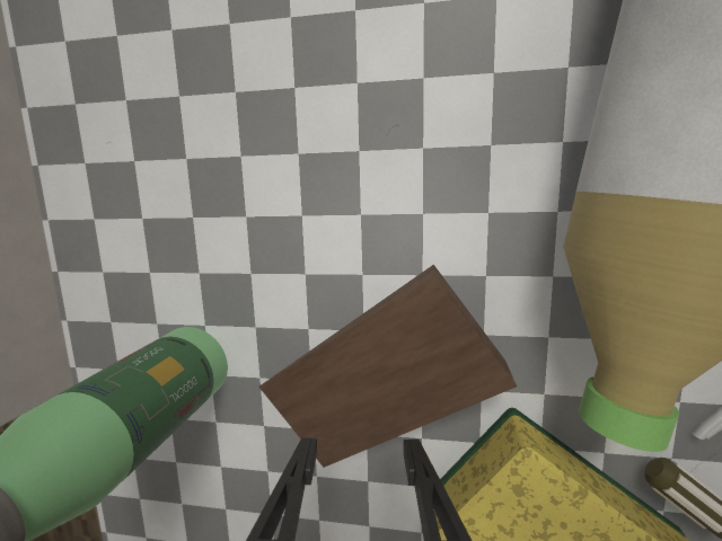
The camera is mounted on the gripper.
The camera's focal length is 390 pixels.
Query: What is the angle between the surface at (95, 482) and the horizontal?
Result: 72°.
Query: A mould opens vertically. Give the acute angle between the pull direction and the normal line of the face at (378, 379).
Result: 13°.
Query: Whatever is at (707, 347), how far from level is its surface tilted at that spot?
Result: 28°.
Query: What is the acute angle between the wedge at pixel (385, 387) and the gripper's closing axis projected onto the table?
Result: 38°.
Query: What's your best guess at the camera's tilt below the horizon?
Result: 75°.
